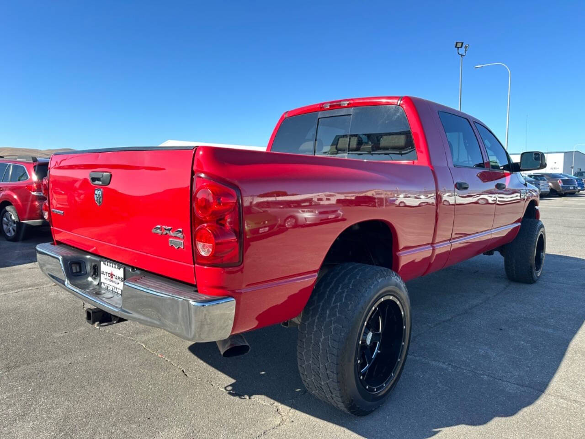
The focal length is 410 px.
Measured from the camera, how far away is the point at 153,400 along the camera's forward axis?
250 cm

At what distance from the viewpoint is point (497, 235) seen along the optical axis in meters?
4.33

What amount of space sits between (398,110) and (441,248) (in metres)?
1.17

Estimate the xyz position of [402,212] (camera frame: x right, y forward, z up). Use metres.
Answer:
(0.75, 2.76, 0.05)

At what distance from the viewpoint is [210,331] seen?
1830 millimetres

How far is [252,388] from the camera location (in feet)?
8.73

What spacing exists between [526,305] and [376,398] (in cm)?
281

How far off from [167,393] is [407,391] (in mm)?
1544

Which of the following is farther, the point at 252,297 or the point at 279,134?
the point at 279,134

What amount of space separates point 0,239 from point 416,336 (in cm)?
848

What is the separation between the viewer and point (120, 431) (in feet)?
7.23

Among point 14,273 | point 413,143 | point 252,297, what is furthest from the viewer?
point 14,273

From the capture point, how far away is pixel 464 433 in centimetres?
222

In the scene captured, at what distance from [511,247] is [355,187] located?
140 inches

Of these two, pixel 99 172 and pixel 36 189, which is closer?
pixel 99 172

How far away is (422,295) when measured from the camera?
4.63m

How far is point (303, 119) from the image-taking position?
3982mm

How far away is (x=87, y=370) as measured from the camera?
286 centimetres

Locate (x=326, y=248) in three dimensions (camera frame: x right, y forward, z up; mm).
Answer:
(187, 2238, -162)

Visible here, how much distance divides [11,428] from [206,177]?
1.79 m

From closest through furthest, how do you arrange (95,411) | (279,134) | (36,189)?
(95,411), (279,134), (36,189)

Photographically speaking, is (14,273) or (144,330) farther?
(14,273)

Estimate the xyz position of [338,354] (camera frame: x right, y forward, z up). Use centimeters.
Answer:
(24, 214, -71)
